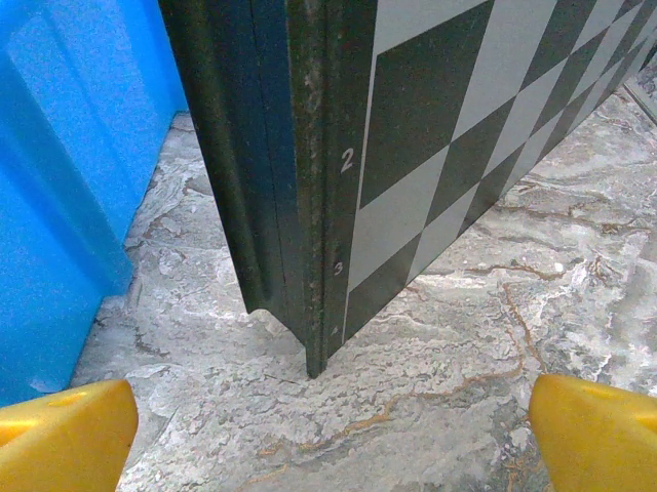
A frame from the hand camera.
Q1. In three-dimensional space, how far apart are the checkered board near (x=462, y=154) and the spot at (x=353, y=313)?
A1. 67 millimeters.

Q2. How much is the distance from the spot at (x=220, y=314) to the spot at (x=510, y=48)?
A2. 142 millimeters.

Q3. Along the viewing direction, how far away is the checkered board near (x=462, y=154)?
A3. 131 millimeters.

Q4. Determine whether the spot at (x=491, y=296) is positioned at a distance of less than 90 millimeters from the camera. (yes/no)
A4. No.

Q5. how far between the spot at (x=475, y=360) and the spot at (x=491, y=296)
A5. 33 millimeters.

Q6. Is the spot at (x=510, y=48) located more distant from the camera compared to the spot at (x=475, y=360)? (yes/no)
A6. No.

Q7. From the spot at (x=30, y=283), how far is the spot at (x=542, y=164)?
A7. 255 millimeters.

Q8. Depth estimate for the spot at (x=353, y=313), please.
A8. 147 millimeters.

